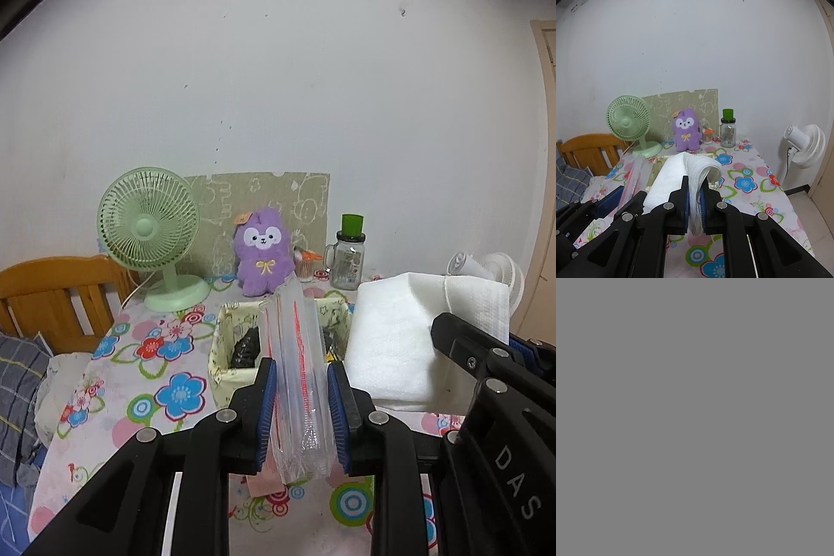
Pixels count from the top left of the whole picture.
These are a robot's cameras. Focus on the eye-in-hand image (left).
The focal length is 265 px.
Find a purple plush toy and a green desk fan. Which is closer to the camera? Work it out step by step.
Purple plush toy: at (263, 255), depth ~ 60.6 cm
Green desk fan: at (150, 252), depth ~ 44.9 cm
Comparison: 44.9 < 60.6
Closer to the camera: green desk fan
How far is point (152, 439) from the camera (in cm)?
6.1
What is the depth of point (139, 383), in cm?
36.1
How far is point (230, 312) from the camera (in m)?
0.398
